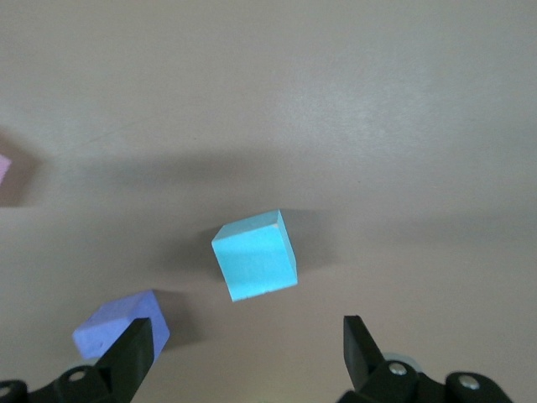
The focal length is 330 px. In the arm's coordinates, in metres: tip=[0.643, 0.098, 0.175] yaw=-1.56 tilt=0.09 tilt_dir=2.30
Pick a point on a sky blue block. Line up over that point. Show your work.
Sky blue block: pixel (254, 256)
Spot straight below the gripper: (265, 247)
Offset right in the picture ≈ -0.010 m
Offset up in the picture ≈ -0.009 m
Picture right, in the arm's axes = (cos(yaw), sin(yaw)) = (cos(-1.56), sin(-1.56)) = (0.011, -1.000)
Picture up, in the arm's axes = (-sin(yaw), cos(yaw)) = (1.000, 0.011)
Move = offset right * picture right + offset up * picture up = -0.010 * (0.011, -1.000) + (-0.009) * (1.000, 0.011) = (-0.009, 0.010) m
Goal = tip + move = (0.643, 0.098) + (-0.009, 0.010) = (0.634, 0.108) m
Length of the move = sqrt((-0.009)^2 + 0.010^2) = 0.013 m
Lined up before moving (within 0.02 m)? 0.013 < 0.02, so yes
